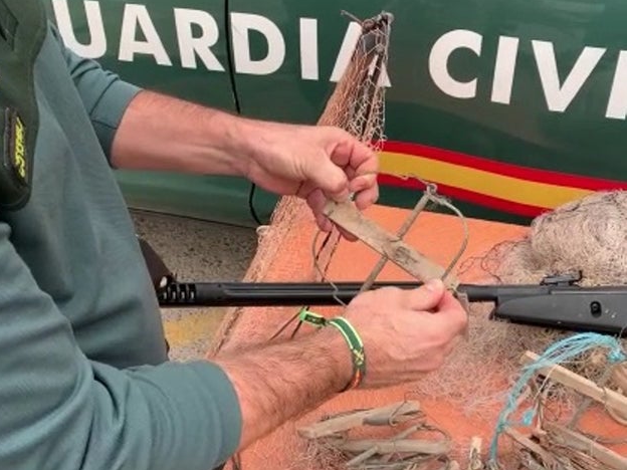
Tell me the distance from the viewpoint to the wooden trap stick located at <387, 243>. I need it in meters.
About 1.463 m.
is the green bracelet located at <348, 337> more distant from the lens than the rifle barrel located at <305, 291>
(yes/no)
no
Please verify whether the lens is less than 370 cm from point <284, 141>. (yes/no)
yes
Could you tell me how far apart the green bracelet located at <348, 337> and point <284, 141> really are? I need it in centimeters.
They're about 27.4 cm apart.
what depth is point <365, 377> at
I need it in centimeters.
The camera is 134.8 cm from point <365, 377>.
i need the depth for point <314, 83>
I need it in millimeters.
It's roughly 1999 mm from the lens.
